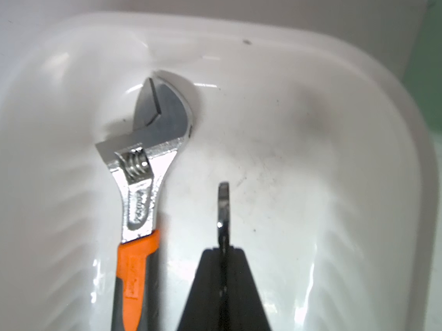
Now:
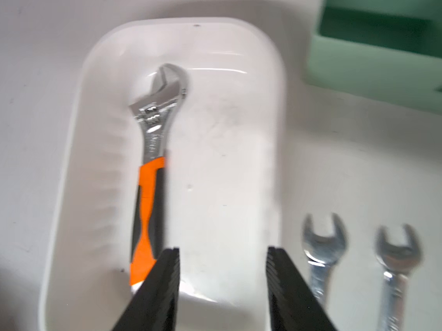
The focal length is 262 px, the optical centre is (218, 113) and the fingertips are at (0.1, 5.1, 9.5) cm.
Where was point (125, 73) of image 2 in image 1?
[85, 89]
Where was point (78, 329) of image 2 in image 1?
out of view
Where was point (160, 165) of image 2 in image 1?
[153, 247]
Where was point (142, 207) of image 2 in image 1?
[125, 313]
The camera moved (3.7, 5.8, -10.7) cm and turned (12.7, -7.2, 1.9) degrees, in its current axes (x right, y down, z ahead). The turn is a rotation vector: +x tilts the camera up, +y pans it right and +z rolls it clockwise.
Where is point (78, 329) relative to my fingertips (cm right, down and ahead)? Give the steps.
Match in image 1: out of view, so can't triangulate
Depth by eye ≈ 20.5 cm
Right of the camera ≈ -11.0 cm
Down from the camera ≈ 15.8 cm
From the fingertips = (right, down, depth) - fingertips = (-11.0, 15.8, 20.5) - (0.1, 5.1, 9.5) = (-11.1, 10.7, 11.0) cm
Would the fingertips close on that exact spot? no
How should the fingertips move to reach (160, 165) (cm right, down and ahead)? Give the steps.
Match in image 1: (153, 247)
Lens distortion: small
With the camera's turn undone = (153, 247) rotated by (-12.7, 7.2, -1.9) degrees = (186, 328)
Disparity in y = 328 - 165 = 163 px
Pixels from centre = 328 - 113 = 215 px
Depth = (focal length × move down - pixels from centre × move ahead) / disparity = (262 × 5.8 - 215 × (-10.7)) / 163 = (1519.6 - (-2300.5)) / 163 = 3820.1 / 163 = 23.4 cm
Right of the camera ≈ -5.2 cm
Down from the camera ≈ 4.3 cm
From the fingertips = (right, down, depth) - fingertips = (-5.2, 4.3, 23.4) - (0.1, 5.1, 9.5) = (-5.3, -0.8, 13.9) cm
Would the fingertips close on that exact spot? no
